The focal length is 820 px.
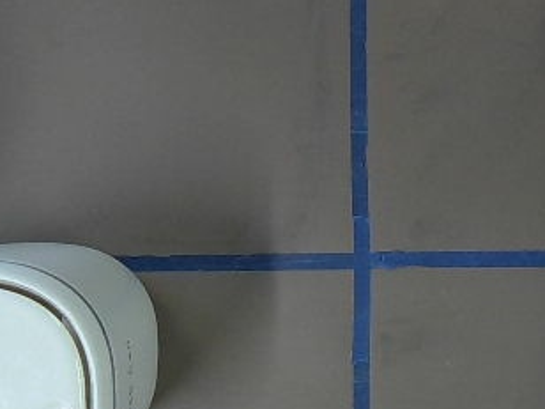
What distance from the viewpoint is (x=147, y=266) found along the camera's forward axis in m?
0.50

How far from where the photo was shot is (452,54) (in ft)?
1.55

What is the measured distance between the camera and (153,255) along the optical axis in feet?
1.63

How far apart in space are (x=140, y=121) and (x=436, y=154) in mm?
174

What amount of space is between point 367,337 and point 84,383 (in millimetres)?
185

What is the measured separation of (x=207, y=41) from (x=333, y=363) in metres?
0.20

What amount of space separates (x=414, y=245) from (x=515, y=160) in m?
0.08

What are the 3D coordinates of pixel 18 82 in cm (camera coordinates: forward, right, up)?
(49.7, -14.6, 7.0)

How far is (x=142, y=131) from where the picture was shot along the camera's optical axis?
1.614 ft

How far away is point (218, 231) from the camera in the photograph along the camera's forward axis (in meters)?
0.49

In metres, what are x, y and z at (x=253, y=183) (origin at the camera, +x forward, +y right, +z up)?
(0.488, -0.011, 0.012)

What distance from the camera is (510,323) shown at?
0.48m

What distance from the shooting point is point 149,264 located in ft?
1.63

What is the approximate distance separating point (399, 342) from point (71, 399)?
20.3cm

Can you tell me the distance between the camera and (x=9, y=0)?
0.49 m

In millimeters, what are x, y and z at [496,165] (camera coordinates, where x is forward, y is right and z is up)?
(473, 131, 23)

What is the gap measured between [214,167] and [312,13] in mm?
105

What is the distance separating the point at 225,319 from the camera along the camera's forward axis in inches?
19.45
